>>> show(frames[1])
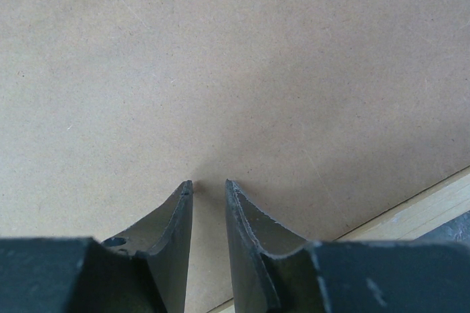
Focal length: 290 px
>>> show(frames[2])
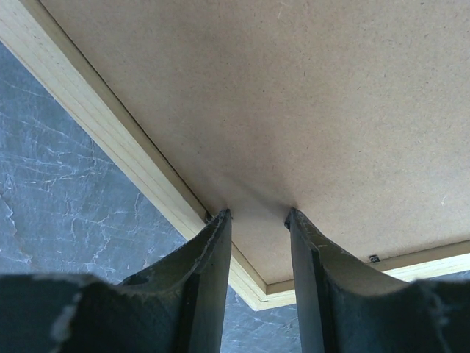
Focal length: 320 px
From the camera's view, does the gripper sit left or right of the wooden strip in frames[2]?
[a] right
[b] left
[a] right

